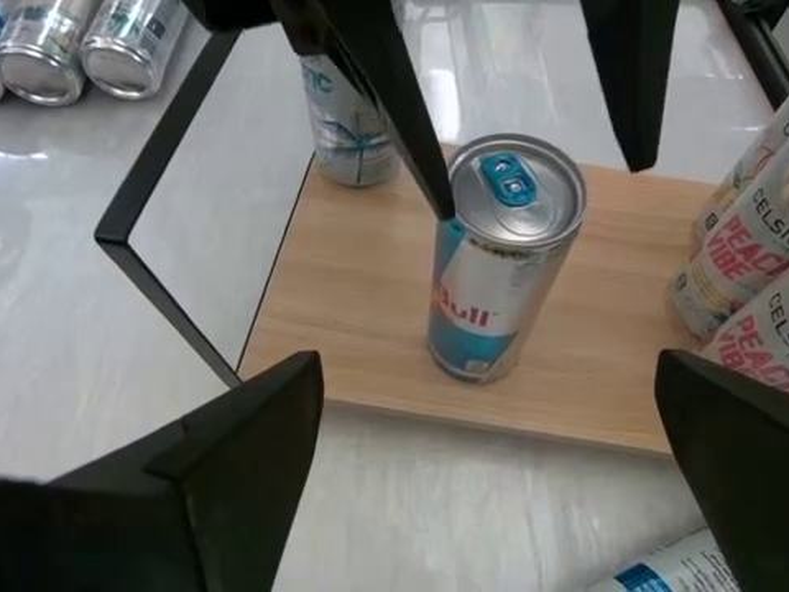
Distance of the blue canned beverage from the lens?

approximately 0.204 m

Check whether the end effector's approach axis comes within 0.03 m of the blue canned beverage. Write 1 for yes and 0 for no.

1

